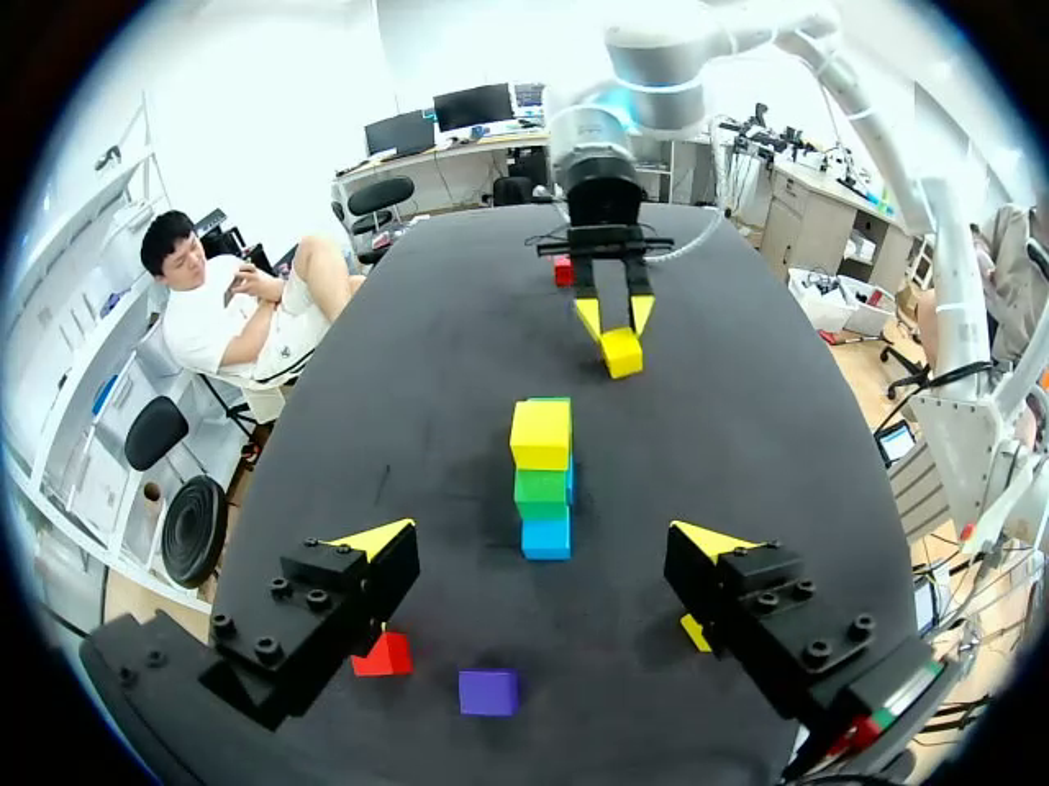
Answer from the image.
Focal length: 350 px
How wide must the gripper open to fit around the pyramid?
1.4 inches
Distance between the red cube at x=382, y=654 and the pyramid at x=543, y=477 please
6.3 inches
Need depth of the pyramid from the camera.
7.9 inches
